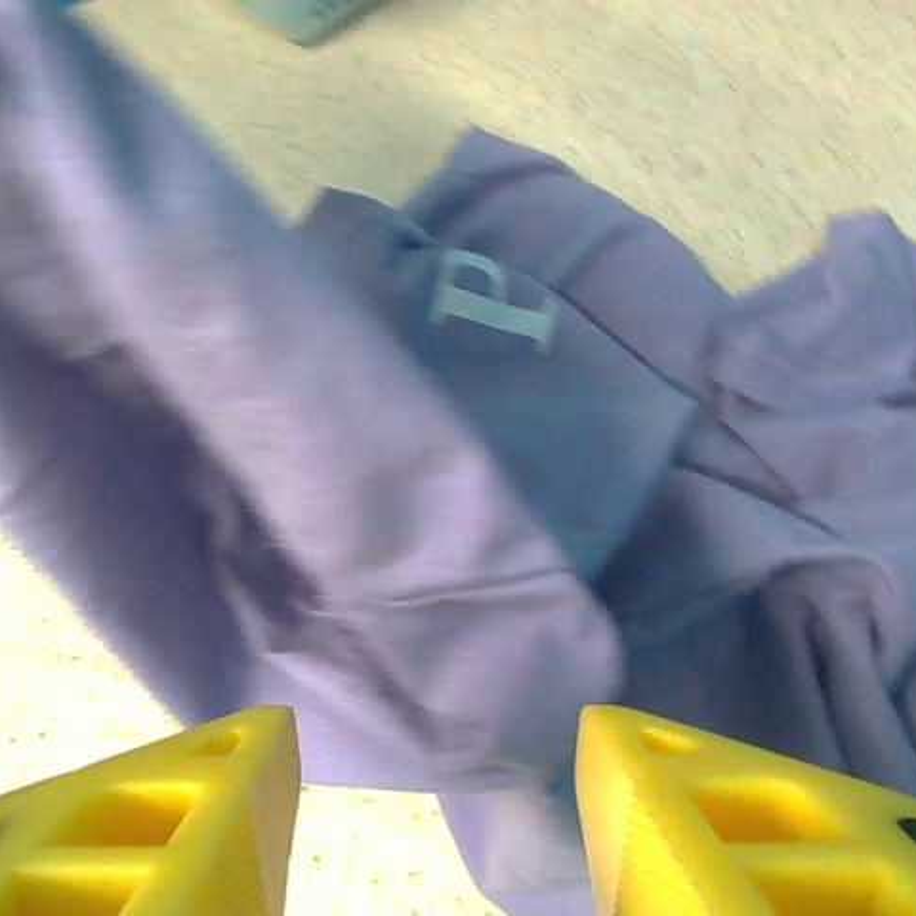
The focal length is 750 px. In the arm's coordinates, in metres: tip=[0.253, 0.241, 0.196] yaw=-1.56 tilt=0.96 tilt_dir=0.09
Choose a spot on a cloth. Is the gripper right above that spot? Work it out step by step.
Cloth: pixel (443, 472)
Where the gripper would land: (474, 790)
Error right in the image ~ -0.001 m
Error up in the image ~ 0.045 m
Image right, in the arm's axes = (cos(yaw), sin(yaw)) = (cos(-1.56), sin(-1.56)) = (0.011, -1.000)
Image up, in the arm's axes = (-sin(yaw), cos(yaw)) = (1.000, 0.011)
Move = error right * image right + error up * image up = -0.001 * (0.011, -1.000) + 0.045 * (1.000, 0.011) = (0.045, 0.001) m
Target = tip + move = (0.253, 0.241) + (0.045, 0.001) = (0.298, 0.242) m
Distance to move = sqrt(0.045**2 + 0.001**2) = 0.045 m
Lined up (within 0.02 m)? 0.045 >= 0.02, so no
